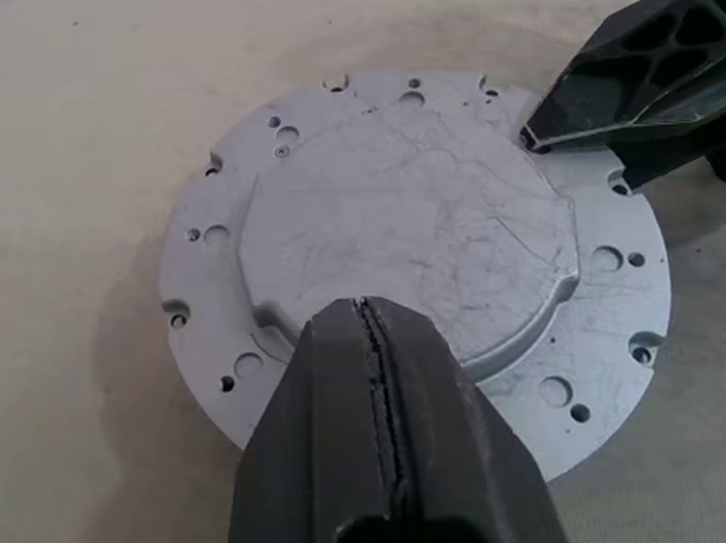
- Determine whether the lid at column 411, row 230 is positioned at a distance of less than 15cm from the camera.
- Yes.
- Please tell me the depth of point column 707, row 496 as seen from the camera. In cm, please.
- 13cm.
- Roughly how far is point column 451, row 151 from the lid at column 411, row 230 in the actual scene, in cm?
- 2cm.
